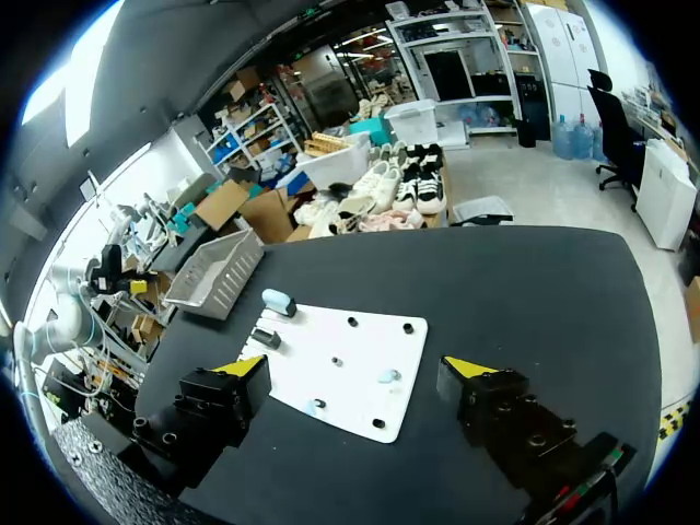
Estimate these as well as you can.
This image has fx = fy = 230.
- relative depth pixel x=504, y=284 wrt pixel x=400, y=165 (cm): -80.9
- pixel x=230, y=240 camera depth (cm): 61.0
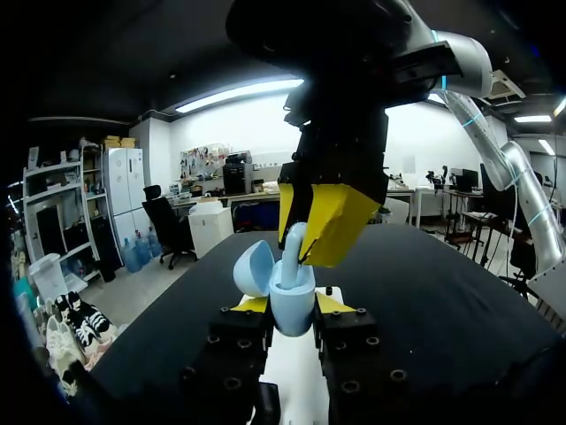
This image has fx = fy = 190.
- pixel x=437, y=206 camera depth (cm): 292.7
